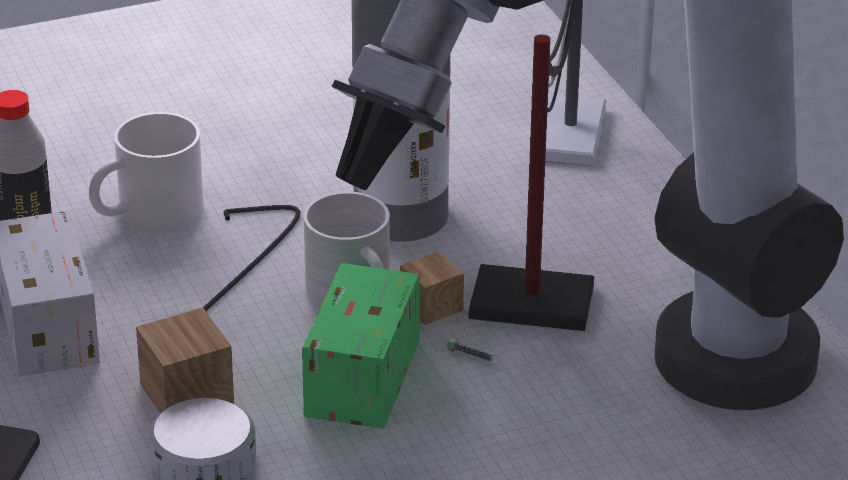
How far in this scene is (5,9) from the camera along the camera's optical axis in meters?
3.848

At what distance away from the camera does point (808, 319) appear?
209.0 cm

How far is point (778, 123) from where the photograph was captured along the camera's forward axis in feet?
6.260

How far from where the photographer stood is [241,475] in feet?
6.418

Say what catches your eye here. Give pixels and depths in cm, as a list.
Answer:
- box [361,345]: 199.3 cm
- bottle [21,160]: 215.8 cm

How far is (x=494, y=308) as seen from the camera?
7.002 ft

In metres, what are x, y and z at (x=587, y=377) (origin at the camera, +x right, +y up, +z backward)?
(0.139, -0.117, -2.078)

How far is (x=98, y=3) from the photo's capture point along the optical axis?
3.866 m

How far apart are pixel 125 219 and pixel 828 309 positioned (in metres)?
1.244

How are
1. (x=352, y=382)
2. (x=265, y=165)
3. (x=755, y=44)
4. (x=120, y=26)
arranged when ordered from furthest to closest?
(x=120, y=26) > (x=265, y=165) > (x=352, y=382) > (x=755, y=44)

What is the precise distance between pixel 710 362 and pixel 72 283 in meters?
0.540

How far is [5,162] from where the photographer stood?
84.99 inches

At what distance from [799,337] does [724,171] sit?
0.682 ft

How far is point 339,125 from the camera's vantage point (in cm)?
240.9

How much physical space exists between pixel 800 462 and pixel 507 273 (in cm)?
33.6

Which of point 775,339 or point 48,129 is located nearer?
point 775,339

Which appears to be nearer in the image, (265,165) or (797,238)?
(797,238)

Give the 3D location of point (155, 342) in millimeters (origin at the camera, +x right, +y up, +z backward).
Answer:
(-221, -84, -2014)
